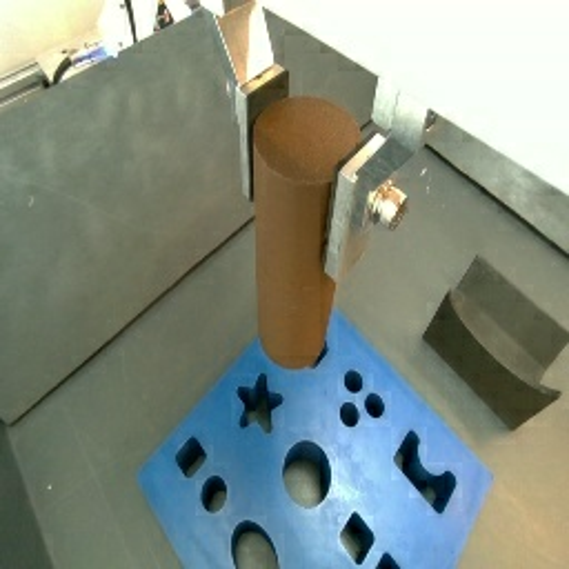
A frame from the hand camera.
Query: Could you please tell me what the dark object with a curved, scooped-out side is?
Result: It is a dark block with a concave curve cut into one side.
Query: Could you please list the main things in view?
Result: Brown cylinder, metal gripper, blue board, dark block, grey panels
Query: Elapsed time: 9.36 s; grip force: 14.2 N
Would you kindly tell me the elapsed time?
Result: The elapsed time is 9.36 s.
Query: how far away is the spot at [247, 145] from the camera in this shot
[centimeters]
Result: 13.9 cm
Query: What's the range from the camera to the spot at [516, 425]? [centimeters]
Result: 37.0 cm
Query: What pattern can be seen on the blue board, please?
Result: Cut-out holes in various shapes
Query: What's the depth of the blue block at [336, 501] in this frame? [centimeters]
Result: 30.1 cm
Query: Find the depth of the tall brown cylindrical peg at [296, 234]. [centimeters]
Result: 13.3 cm
